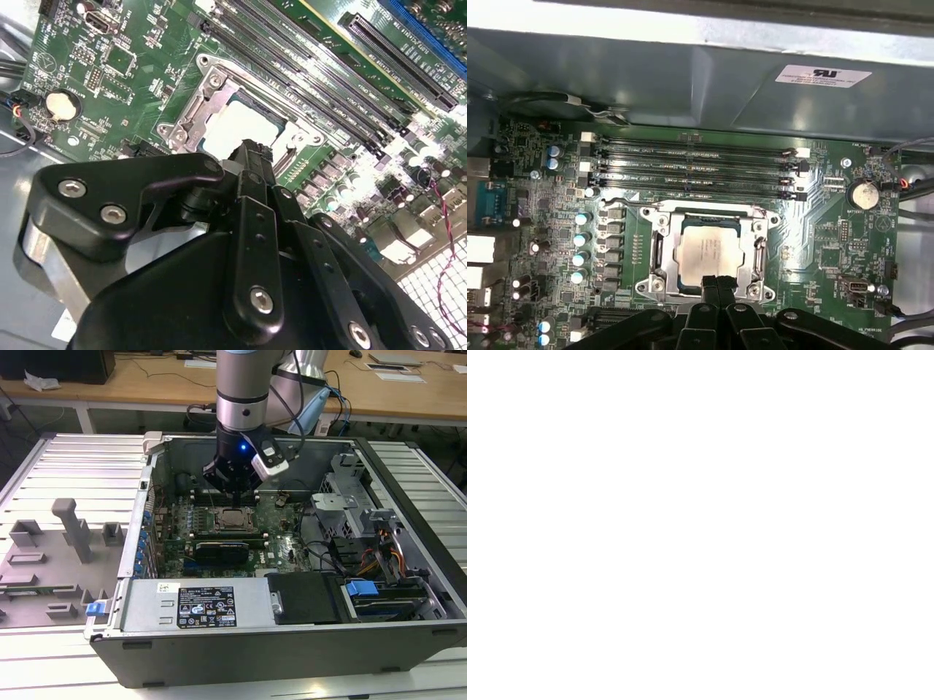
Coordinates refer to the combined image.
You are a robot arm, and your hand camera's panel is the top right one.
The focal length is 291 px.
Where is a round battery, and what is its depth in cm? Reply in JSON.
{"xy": [864, 194], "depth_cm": 21.2}
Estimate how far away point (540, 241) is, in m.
0.205
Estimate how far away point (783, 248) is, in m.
0.215
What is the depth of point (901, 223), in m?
0.234
